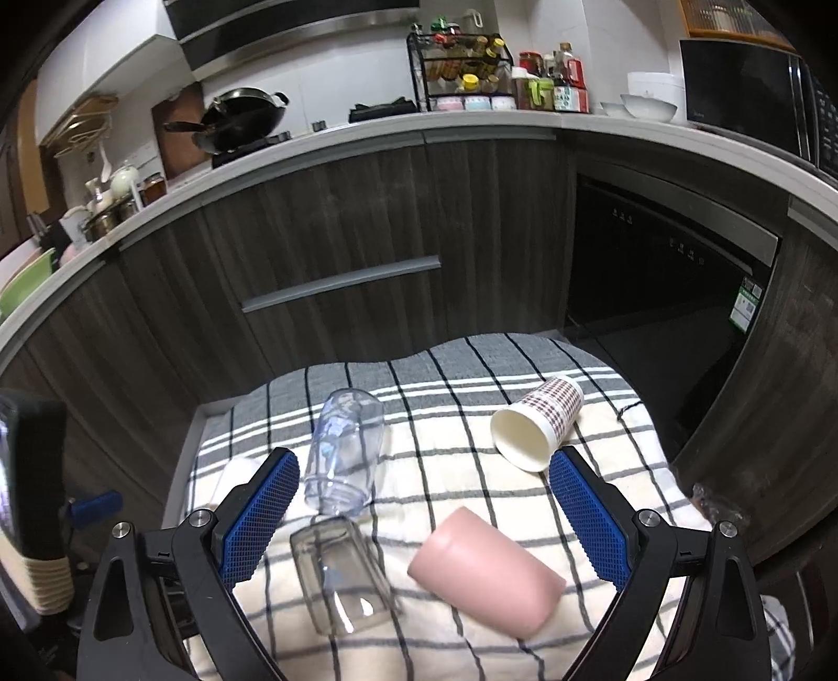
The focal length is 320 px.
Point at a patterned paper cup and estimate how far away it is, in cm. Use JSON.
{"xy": [539, 425], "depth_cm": 26.6}
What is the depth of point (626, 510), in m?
0.070
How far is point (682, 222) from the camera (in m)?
0.414
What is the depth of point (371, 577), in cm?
23.7
